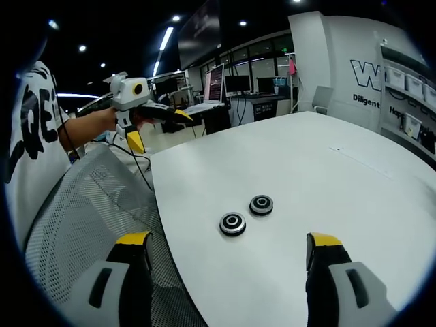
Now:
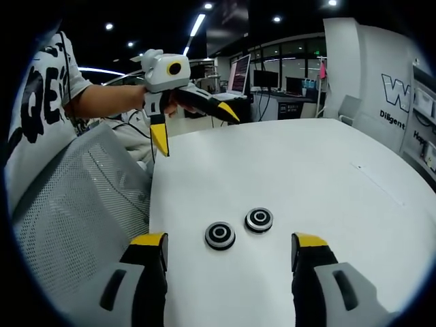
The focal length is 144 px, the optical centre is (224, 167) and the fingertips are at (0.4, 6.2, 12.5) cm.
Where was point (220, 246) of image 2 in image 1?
[235, 232]
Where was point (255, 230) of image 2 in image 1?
[260, 213]
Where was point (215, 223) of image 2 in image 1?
[226, 214]
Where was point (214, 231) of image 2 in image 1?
[227, 220]
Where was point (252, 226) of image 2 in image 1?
[256, 210]
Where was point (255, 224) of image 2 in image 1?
[258, 208]
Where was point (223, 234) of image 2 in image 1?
[235, 221]
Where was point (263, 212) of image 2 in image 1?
[263, 198]
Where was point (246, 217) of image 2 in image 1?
[250, 204]
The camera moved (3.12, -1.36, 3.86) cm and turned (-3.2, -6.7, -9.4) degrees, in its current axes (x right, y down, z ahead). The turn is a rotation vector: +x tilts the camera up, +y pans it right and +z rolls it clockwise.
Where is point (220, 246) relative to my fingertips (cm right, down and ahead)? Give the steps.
In image 1: (235, 232)
Lens distortion: large, but it mostly cancels out here
Without the rotation = (235, 232) rotated by (3.2, 6.7, 9.4) degrees = (242, 226)
Shift in x = 242 - 220 = 22 px
Pixels from centre = 242 - 224 = 18 px
Depth = (focal length * move right - pixels from centre * move ahead) / shift = (144 * 3.12 - 18 * 3.86) / 22 = (449.28 - 69.48) / 22 = 379.8 / 22 = 17.3 cm
Right of the camera: about -0.5 cm
Down from the camera: about 10.6 cm
Offset = (right, down, depth) - fingertips = (-0.5, 10.6, 17.3) - (0.4, 6.2, 12.5) = (-0.9, 4.4, 4.8) cm
Is that point where the fingertips would close? no
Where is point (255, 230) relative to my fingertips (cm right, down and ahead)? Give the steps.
In image 1: (260, 213)
Lens distortion: too large to triangulate
Depth: about 19.7 cm
Right of the camera: about 4.7 cm
Down from the camera: about 9.5 cm
Offset = (right, down, depth) - fingertips = (4.7, 9.5, 19.7) - (0.4, 6.2, 12.5) = (4.3, 3.3, 7.2) cm
Is that point where the fingertips would close? no
